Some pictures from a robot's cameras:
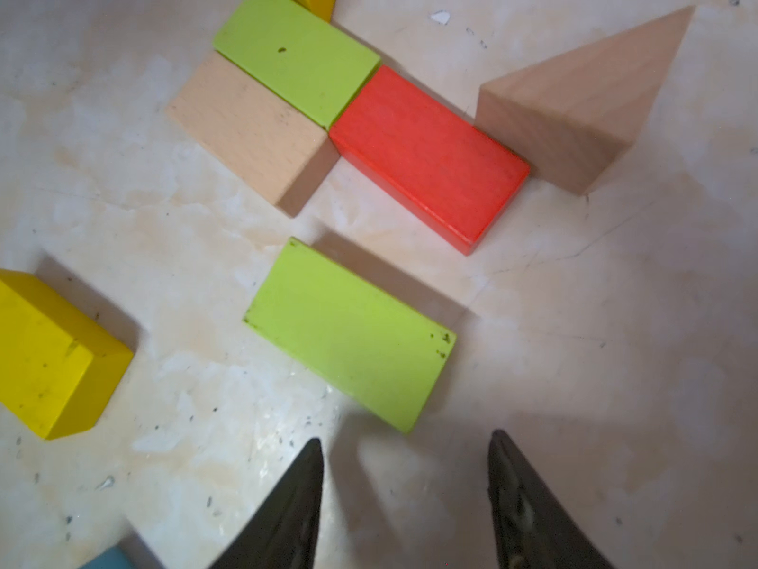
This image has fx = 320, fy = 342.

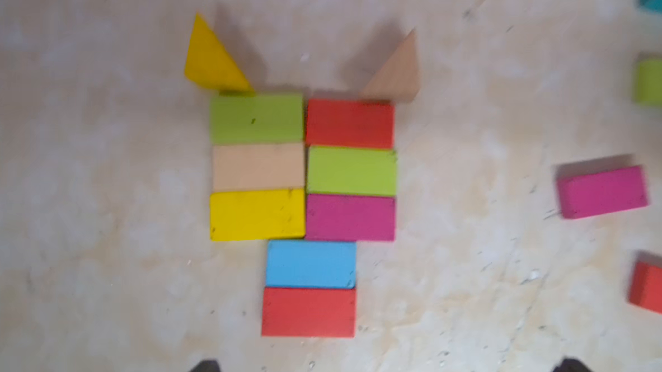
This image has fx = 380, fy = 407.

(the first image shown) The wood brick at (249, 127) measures 2.9 centimeters across.
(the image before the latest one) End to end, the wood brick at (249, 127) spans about 6.1 centimeters.
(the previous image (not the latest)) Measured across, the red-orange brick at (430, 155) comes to 3.1 centimeters.
